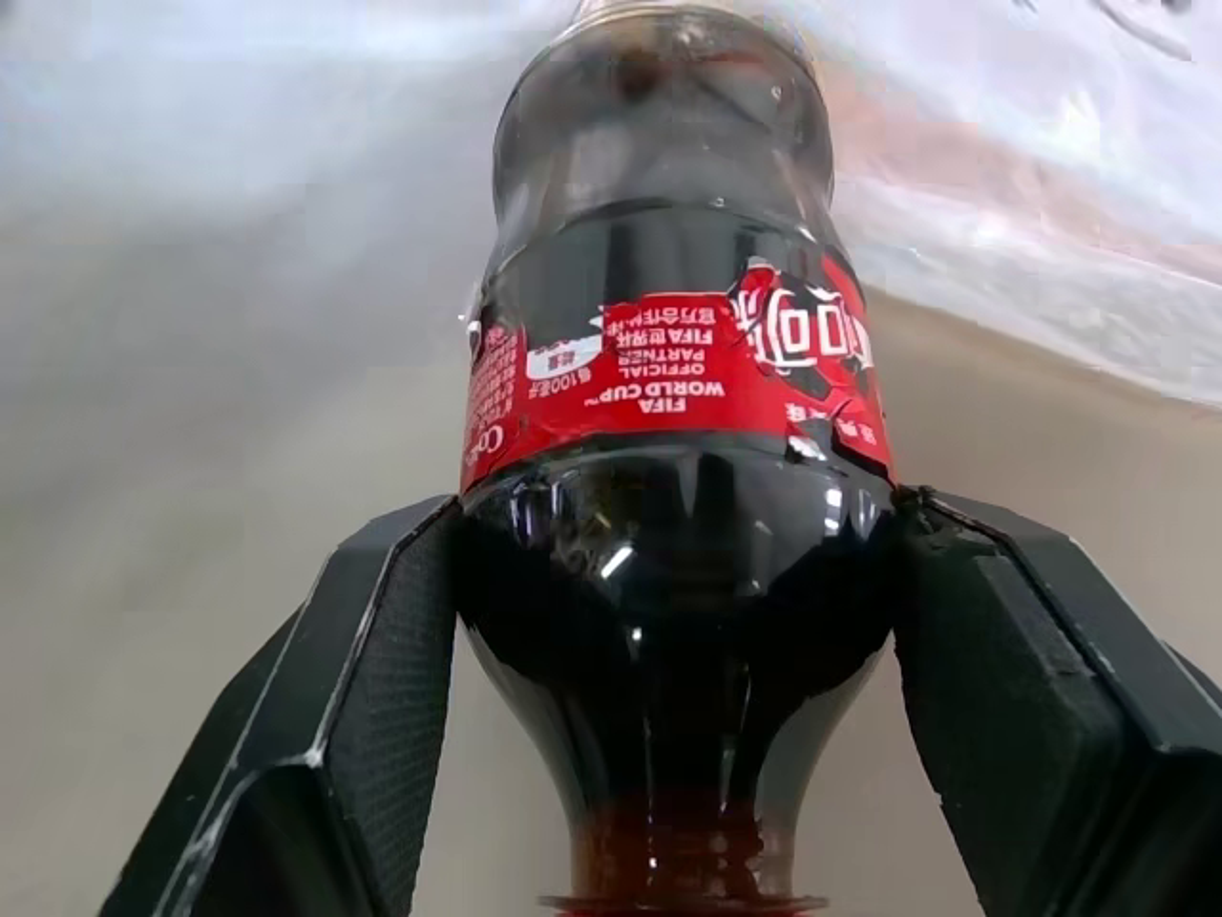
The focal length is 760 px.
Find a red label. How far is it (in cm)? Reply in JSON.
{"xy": [766, 358], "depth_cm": 8.5}
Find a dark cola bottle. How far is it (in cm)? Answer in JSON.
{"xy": [673, 572], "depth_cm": 7.6}
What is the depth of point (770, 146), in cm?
10.7
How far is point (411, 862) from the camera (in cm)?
7.2
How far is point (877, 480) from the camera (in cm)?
8.6
